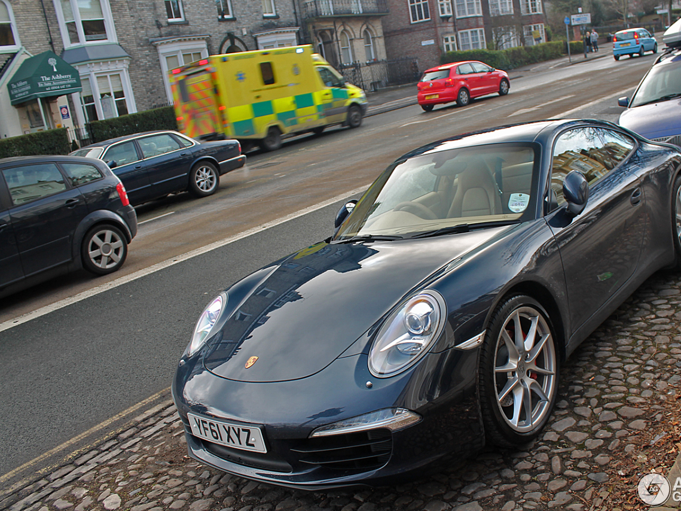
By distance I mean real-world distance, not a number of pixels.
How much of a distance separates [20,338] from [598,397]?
5.28 metres

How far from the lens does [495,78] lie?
2692cm

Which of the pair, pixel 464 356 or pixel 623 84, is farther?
pixel 623 84

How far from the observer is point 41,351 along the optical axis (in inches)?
228

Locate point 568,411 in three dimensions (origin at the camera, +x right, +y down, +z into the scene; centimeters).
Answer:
(121, 83, 342)

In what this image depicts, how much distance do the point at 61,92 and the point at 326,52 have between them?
2290 cm

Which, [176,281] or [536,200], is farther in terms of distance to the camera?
[176,281]

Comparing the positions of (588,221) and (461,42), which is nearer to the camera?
(588,221)

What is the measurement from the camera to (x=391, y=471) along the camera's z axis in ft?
8.77

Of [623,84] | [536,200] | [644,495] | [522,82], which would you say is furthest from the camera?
[522,82]

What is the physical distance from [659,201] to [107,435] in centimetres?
410

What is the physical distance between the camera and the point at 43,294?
312 inches

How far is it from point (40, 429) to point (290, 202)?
279 inches

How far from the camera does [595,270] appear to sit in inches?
149

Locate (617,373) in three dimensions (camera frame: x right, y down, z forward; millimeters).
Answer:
(1615, 687, 3731)

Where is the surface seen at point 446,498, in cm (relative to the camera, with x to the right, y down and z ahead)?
(47, 108, 286)

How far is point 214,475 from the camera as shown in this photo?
3.43 metres

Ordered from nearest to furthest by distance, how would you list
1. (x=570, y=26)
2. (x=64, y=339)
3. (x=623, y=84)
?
(x=64, y=339), (x=623, y=84), (x=570, y=26)

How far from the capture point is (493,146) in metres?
4.13

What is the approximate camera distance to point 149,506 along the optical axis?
3.22 metres

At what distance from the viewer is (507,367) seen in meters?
3.08

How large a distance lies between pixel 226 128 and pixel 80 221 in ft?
39.7

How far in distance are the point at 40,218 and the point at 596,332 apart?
6.39 meters
